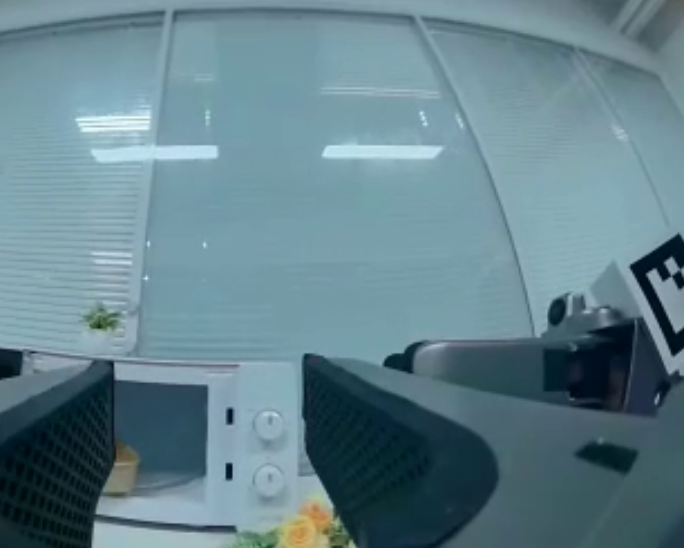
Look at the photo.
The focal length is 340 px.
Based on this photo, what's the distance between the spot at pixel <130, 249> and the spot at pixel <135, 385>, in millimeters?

Approx. 406 mm

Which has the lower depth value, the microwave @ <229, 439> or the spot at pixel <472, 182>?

The microwave @ <229, 439>

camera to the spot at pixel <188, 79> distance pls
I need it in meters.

Approx. 0.899 m

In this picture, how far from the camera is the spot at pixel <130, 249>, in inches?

Approx. 28.6 in

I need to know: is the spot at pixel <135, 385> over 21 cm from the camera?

Yes

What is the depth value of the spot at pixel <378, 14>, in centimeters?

Approx. 123.0 cm

